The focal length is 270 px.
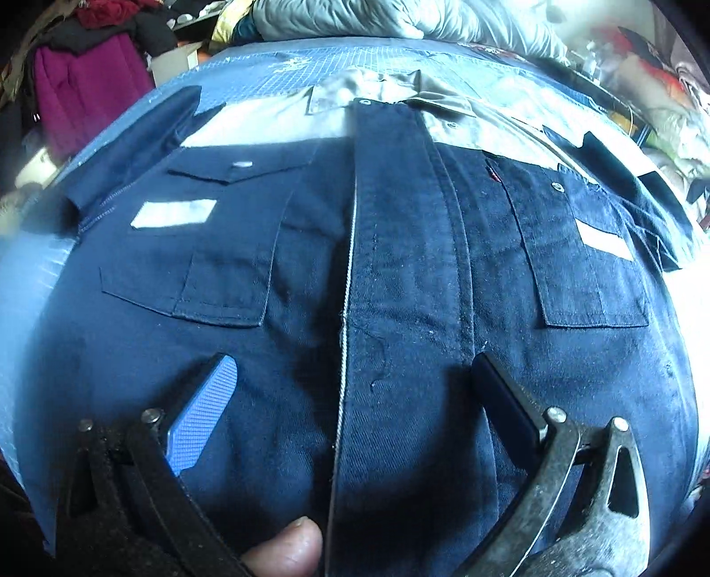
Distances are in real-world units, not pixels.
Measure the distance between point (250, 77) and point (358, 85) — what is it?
26.7cm

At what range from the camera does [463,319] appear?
0.381ft

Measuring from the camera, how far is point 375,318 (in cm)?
11.5

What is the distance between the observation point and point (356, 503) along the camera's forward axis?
7.5cm

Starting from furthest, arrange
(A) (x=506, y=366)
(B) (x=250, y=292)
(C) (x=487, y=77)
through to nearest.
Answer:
(C) (x=487, y=77), (B) (x=250, y=292), (A) (x=506, y=366)

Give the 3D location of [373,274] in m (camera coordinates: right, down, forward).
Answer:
(0.011, -0.005, 0.127)

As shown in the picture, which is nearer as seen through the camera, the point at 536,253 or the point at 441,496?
the point at 441,496

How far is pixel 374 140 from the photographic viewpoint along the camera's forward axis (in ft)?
0.637

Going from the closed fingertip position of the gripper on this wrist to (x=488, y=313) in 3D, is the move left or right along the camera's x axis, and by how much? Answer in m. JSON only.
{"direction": "right", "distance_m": 0.066}

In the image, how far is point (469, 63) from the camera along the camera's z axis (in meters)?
0.420

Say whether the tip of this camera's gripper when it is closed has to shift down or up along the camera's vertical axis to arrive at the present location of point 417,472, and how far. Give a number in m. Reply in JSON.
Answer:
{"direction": "down", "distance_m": 0.034}

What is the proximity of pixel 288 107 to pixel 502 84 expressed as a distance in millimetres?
406

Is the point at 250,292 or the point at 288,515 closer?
the point at 288,515

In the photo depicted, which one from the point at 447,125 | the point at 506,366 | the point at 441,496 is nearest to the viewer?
the point at 441,496

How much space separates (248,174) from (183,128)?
0.525ft

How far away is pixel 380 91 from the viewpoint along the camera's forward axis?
26.6 centimetres

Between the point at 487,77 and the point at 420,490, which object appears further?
the point at 487,77

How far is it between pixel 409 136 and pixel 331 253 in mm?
130

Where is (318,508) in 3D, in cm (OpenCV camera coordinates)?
(-1.2, 8.4, 7.8)

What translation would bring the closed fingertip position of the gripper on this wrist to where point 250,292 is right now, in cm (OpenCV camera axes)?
(-5.1, -3.1, 0.4)

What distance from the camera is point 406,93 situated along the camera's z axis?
26.4 cm

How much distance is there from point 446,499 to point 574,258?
0.156 metres

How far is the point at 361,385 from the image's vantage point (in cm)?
10.2

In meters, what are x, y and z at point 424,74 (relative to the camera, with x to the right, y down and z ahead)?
(0.102, -0.288, 0.283)

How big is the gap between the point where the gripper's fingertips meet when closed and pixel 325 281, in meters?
0.039

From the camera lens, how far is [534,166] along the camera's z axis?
0.184 meters

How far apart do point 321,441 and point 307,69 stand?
0.539 metres
